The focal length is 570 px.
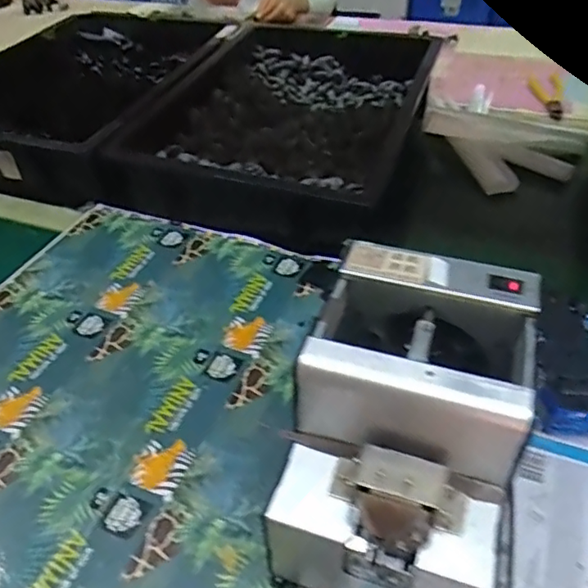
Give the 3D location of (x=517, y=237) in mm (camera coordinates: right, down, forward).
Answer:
(306, -77, 781)

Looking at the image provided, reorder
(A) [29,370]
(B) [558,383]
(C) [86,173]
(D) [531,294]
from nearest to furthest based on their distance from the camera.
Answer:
(D) [531,294] < (B) [558,383] < (A) [29,370] < (C) [86,173]

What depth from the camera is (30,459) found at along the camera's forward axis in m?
0.438

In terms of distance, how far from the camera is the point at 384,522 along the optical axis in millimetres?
300

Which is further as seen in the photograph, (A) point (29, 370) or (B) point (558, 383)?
(A) point (29, 370)

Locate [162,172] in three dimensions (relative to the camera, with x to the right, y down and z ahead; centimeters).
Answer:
(-15.5, -14.4, 67.4)

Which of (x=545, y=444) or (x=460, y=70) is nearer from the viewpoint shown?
(x=545, y=444)

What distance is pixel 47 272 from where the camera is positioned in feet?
1.974

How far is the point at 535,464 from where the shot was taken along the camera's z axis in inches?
16.53

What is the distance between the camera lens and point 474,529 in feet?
1.010

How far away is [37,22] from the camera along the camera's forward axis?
4.220 ft

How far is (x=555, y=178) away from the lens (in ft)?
2.372

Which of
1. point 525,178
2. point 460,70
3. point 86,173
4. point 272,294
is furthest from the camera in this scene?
point 460,70

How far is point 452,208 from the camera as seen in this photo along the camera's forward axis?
0.780 m

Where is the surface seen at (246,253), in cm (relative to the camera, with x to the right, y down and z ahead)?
(-5.1, -4.4, 61.5)

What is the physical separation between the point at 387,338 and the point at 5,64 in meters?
0.815

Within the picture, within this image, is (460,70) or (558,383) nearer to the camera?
(558,383)

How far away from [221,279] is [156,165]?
181mm

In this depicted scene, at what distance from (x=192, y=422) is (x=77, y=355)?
13.8 cm

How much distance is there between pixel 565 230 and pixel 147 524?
0.685m

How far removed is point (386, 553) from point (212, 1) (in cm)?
112.8

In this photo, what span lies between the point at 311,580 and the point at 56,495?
193 millimetres

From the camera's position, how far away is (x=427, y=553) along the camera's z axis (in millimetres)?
297
